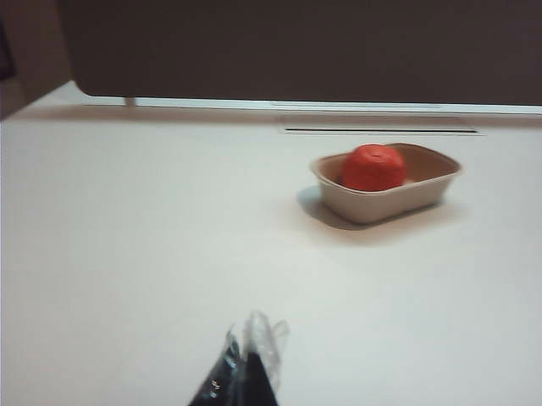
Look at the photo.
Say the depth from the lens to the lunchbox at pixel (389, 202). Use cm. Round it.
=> about 42 cm
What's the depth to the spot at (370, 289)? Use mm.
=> about 344 mm
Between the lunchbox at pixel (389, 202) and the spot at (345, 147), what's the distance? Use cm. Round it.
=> about 25 cm
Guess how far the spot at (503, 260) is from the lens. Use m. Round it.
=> about 0.39 m
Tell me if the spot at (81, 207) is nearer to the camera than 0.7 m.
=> yes
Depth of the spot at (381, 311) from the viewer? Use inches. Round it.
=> about 13 in
